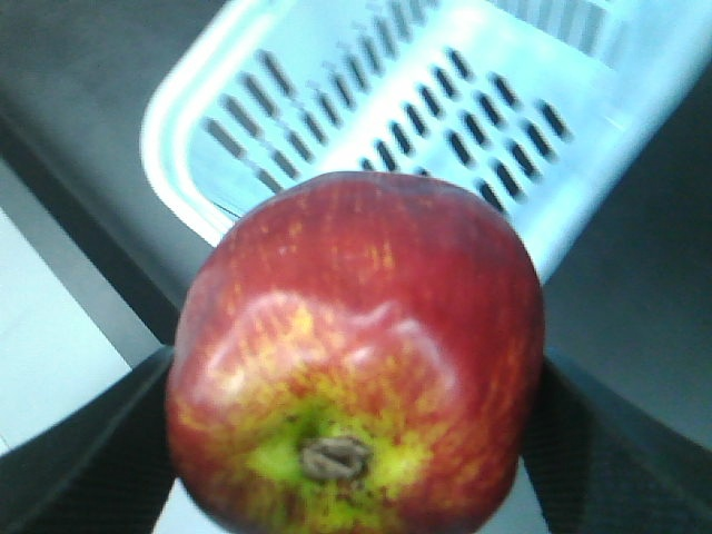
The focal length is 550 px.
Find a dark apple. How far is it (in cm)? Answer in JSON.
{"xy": [354, 377], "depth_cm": 9.1}
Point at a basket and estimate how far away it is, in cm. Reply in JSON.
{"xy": [525, 102], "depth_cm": 39.2}
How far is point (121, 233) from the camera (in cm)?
43.2
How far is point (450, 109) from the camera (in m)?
0.398
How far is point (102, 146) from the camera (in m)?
0.470
